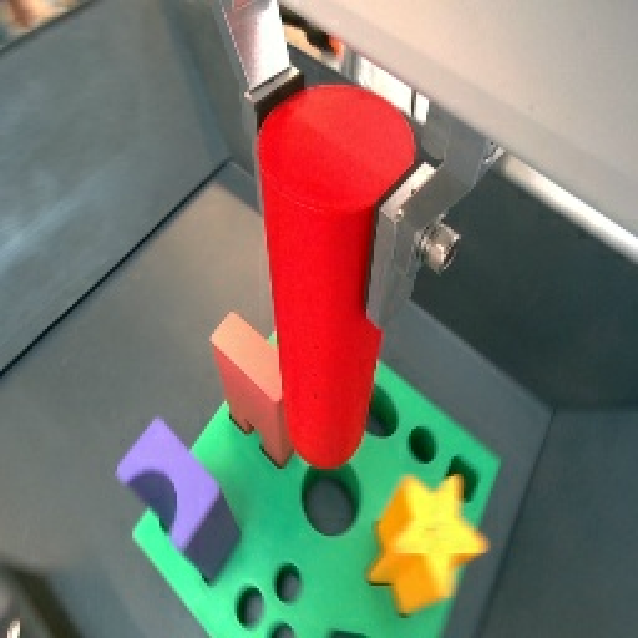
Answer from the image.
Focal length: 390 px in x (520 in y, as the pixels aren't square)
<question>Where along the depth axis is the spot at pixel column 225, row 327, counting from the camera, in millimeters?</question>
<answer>Its depth is about 284 mm.</answer>
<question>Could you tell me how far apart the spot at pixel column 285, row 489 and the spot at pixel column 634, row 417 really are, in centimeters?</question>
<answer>They're about 32.7 cm apart.</answer>
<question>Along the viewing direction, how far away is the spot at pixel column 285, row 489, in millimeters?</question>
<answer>That's 337 mm.</answer>
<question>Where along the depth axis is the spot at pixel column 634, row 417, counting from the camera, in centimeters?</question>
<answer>Close to 35.9 cm.</answer>
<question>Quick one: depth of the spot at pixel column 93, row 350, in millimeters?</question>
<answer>The spot at pixel column 93, row 350 sits about 445 mm away.</answer>
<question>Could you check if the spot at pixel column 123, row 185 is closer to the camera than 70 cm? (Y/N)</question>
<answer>Y</answer>
